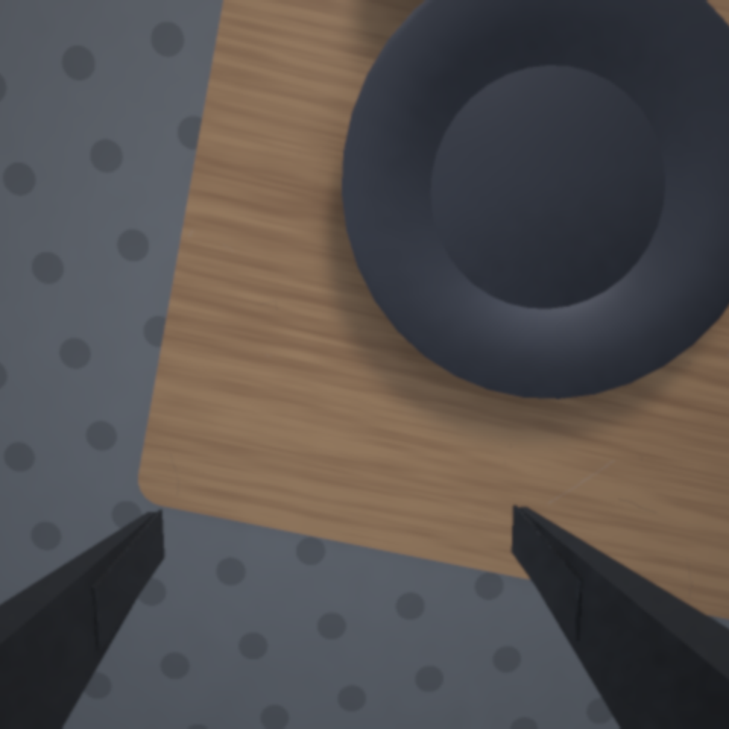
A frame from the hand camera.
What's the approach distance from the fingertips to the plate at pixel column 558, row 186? About 10.1 cm.
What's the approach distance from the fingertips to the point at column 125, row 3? About 10.7 cm.
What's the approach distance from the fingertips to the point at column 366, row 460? About 10.3 cm.
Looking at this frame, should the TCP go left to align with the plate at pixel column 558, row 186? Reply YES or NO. NO.
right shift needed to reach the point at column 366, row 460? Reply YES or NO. YES.
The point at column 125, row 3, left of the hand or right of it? Pretty sure it's left.
